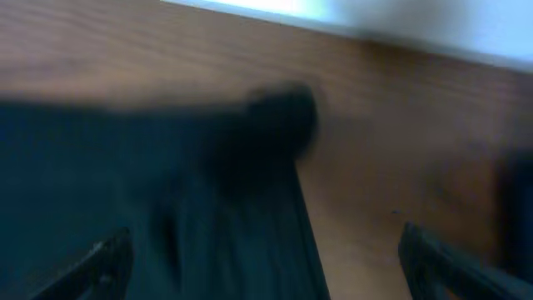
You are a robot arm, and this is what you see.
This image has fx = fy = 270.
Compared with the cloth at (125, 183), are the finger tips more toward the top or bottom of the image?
The finger tips are nearer the bottom of the image than the cloth at (125, 183).

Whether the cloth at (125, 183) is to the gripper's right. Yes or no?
No.

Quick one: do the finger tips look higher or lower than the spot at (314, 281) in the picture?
The finger tips are higher in the picture.

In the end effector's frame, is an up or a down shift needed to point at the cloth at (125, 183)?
Move down.

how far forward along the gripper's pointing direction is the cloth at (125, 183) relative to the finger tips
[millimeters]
It's 81mm.

